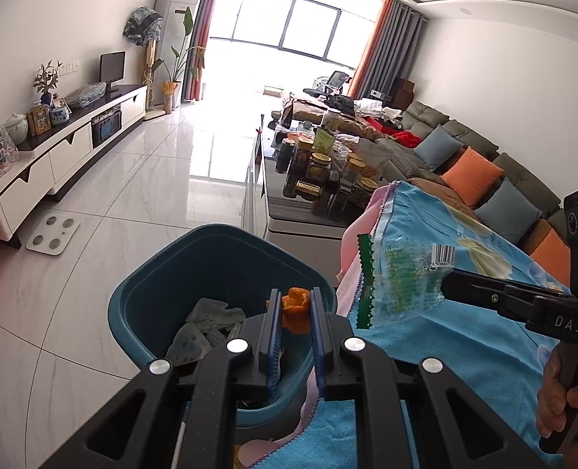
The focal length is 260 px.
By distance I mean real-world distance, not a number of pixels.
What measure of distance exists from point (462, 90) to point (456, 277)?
10.155 ft

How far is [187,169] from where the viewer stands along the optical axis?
168.8 cm

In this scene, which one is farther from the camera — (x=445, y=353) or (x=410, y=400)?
(x=445, y=353)

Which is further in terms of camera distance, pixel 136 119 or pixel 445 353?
pixel 136 119

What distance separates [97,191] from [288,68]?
4156mm

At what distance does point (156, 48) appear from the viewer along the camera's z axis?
197.1cm

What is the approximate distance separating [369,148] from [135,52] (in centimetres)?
266.6

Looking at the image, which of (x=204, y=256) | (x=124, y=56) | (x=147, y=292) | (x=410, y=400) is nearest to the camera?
(x=410, y=400)

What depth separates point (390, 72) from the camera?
2.904m

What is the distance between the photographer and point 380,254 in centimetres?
15.5

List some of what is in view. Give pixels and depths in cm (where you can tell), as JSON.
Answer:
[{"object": "TV cabinet", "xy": [68, 146]}, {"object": "blue patterned cloth", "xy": [458, 336], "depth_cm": 18.7}, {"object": "wrapper", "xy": [400, 278], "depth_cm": 15.2}, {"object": "teal trash bin", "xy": [155, 278], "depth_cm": 24.0}, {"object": "floor scale", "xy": [53, 235]}]

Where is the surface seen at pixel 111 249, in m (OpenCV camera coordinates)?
(-0.821, 0.073, 0.973)

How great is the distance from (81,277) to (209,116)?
2.458 meters

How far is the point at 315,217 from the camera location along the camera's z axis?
875mm

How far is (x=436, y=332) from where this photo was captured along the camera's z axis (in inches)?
7.31

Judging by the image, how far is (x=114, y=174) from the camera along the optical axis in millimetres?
1407

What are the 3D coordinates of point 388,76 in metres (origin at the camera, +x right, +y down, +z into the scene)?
(1.416, -2.264, 2.949)

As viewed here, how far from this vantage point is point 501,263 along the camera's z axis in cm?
33.0
